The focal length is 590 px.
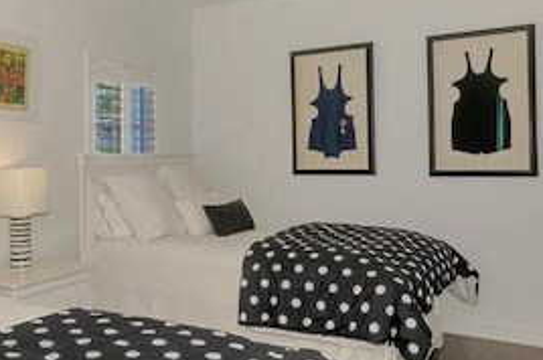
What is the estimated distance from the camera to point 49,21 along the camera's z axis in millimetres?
3530

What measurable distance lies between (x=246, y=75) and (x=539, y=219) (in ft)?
7.77

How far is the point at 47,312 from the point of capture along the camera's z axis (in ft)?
6.36

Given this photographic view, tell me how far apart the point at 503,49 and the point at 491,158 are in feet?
2.40

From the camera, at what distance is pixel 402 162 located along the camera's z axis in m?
4.56

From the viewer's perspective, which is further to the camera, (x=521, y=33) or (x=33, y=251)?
(x=521, y=33)

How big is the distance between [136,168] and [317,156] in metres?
1.44

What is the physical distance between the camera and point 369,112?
4604 mm

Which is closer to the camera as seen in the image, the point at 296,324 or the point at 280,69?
the point at 296,324

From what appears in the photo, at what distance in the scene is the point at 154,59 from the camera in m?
4.64

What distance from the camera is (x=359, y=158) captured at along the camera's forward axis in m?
4.66

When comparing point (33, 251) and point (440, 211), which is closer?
point (33, 251)

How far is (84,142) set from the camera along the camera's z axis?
3846 millimetres

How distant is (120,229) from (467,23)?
2.76 meters

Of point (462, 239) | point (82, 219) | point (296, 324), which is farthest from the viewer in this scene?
point (462, 239)

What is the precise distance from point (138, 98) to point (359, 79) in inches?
66.5

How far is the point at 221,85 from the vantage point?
511cm

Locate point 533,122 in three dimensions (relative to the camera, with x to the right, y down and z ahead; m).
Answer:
(1.65, -0.39, 4.23)

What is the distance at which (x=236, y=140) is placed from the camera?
5067 millimetres

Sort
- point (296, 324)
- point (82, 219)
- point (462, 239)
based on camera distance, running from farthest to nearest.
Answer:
point (462, 239) > point (82, 219) > point (296, 324)

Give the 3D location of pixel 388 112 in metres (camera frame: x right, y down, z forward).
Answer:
(0.82, -0.51, 4.58)

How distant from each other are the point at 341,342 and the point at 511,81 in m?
2.30

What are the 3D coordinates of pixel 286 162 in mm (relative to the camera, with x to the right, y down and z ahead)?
(90, -146, 4911)
